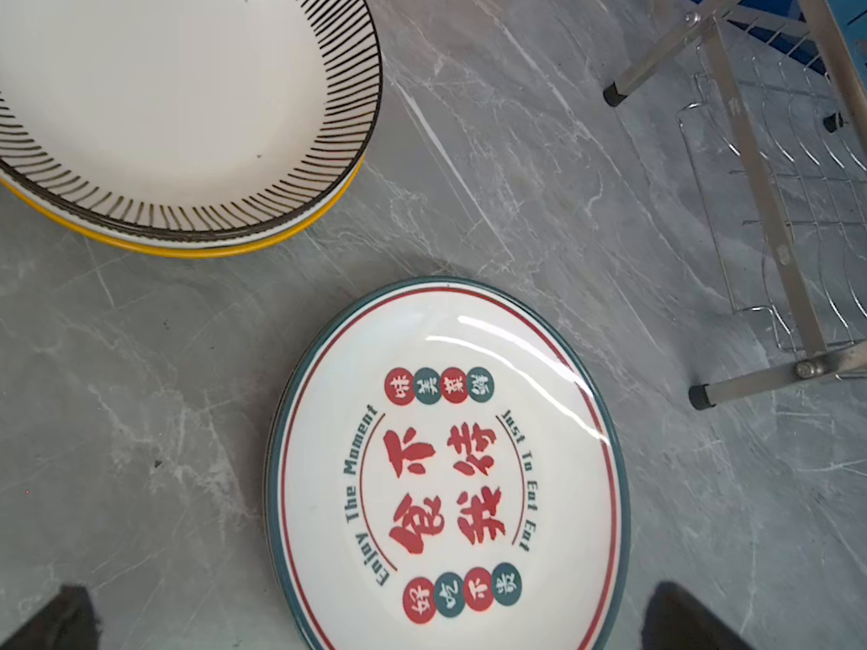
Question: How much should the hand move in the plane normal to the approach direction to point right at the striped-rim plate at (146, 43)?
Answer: It's 11.4cm to the left and 6.6cm up.

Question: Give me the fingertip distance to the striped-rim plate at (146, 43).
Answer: Around 27.6cm to the striped-rim plate at (146, 43).

